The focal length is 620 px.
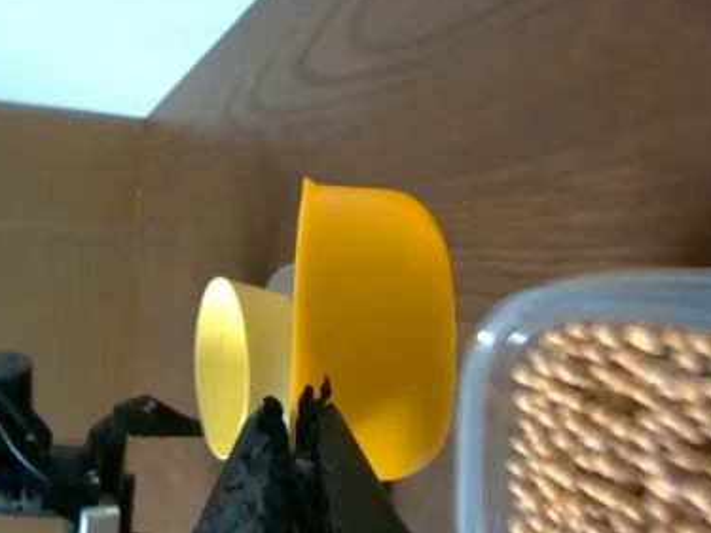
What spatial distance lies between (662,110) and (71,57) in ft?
2.60

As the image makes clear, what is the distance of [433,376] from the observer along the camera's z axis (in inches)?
4.64

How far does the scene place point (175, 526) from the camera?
80.6cm

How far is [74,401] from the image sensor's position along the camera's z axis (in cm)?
109.2

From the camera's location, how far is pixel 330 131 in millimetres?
463

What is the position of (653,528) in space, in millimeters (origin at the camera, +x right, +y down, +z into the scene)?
(78, 69, 177)

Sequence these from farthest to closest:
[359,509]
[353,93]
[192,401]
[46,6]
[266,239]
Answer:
[192,401]
[46,6]
[266,239]
[353,93]
[359,509]

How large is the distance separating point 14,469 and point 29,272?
673mm

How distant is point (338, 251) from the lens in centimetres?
11.4

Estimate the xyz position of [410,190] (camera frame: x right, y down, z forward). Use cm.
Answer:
(3.1, -4.5, 37.2)

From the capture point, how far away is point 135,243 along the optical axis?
1129 millimetres

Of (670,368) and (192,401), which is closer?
(670,368)

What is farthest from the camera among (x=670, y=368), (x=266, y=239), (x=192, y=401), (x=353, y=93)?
(x=192, y=401)

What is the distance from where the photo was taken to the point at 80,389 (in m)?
1.10

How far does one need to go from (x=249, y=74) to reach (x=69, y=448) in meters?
0.40

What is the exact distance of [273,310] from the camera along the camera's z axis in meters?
0.40

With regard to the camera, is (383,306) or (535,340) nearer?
(383,306)

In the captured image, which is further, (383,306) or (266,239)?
(266,239)

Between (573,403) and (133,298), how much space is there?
105.5cm

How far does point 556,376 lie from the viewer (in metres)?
0.20

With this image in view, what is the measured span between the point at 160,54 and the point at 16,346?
598 mm

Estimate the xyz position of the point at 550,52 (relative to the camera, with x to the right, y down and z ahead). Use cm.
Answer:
(8.6, -9.6, 28.3)

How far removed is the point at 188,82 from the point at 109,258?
421 millimetres
